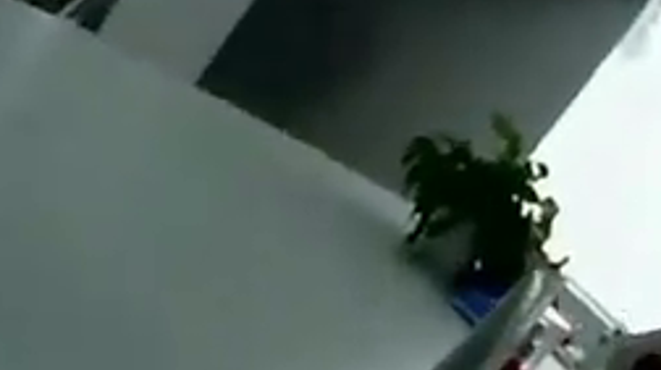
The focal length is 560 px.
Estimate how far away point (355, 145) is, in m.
3.050
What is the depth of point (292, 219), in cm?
79.8
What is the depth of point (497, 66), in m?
2.689
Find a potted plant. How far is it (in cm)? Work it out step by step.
Pixel: (481, 203)
Edges: (409, 230), (538, 194)
Apparent size = √((538 − 409)² + (230 − 194)²) = 134 px
Actual size ≈ 28.4 cm
Depth = focal length × actual size / apparent size = 560 × 28.4 / 134 = 118.7 cm
